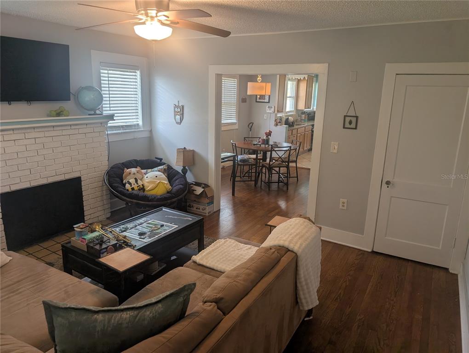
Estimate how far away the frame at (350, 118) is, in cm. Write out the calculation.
Edge pixels: (352, 100), (350, 129)
True size ≈ 32.2 cm
Size in the image = √((352 − 350)² + (129 − 100)²) = 29 px
Focal length ≈ 330 px
Distance = focal length × true size / size in the image = 330 × 32.2 / 29 = 366.4 cm
